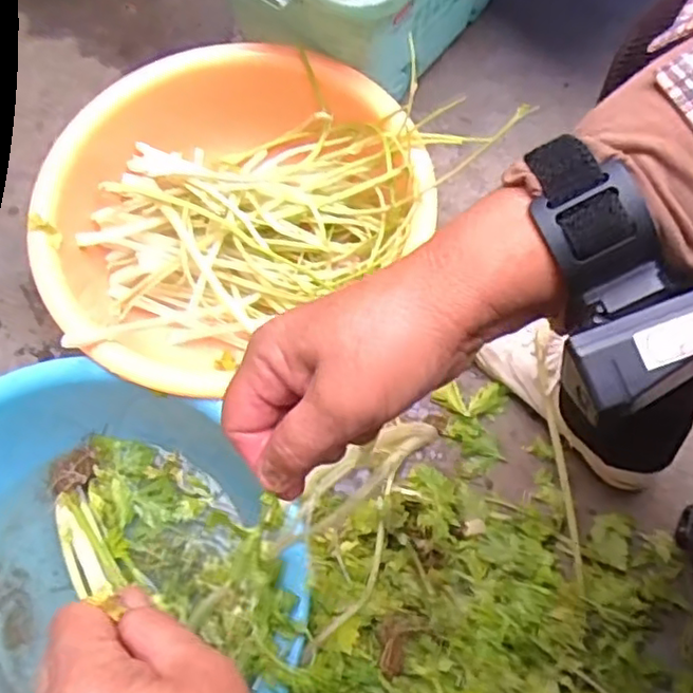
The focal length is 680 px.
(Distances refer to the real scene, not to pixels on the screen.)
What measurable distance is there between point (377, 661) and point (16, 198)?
2.147 ft

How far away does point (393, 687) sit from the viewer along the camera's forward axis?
574mm

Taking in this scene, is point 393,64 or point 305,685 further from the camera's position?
point 393,64

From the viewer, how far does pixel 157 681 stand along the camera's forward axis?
24.8cm

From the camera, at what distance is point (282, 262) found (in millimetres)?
709

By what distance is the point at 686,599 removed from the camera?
62.9 cm

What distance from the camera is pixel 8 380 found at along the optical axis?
60.2 cm

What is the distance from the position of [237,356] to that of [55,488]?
218 mm

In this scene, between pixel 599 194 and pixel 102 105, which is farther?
pixel 102 105

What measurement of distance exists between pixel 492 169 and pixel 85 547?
23.00 inches

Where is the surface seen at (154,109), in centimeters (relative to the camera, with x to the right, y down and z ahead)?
(-20.7, -25.5, 73.8)

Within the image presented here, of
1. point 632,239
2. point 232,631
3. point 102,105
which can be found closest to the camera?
point 632,239

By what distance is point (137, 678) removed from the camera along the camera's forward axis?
24.5 centimetres

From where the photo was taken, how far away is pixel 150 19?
2.961ft

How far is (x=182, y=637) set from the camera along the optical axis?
0.27 meters

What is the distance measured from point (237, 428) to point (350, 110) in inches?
20.06

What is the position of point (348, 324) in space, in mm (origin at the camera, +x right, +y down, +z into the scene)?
(1, -8, 262)

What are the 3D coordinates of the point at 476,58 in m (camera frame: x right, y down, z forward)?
(0.160, -0.353, 0.839)

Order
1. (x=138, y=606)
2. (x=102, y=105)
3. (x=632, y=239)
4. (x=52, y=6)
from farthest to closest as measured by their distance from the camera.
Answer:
(x=52, y=6) > (x=102, y=105) > (x=138, y=606) > (x=632, y=239)

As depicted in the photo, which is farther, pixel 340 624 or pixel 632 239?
pixel 340 624

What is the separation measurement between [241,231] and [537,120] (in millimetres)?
390

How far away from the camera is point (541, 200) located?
257 millimetres

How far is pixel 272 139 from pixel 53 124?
0.29m
